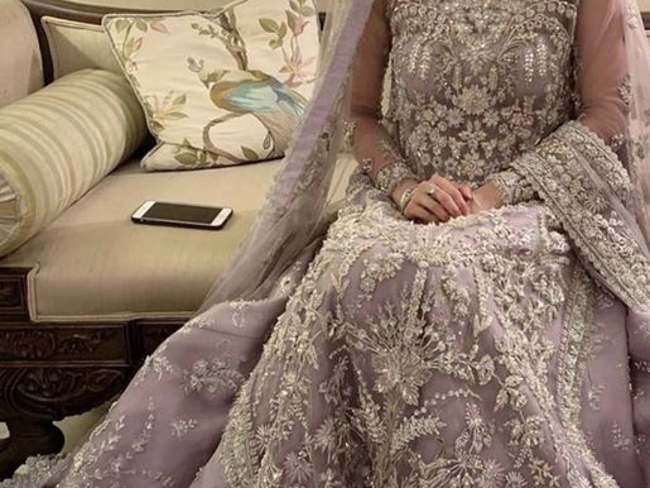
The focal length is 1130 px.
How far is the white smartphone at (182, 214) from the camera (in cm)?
234.4
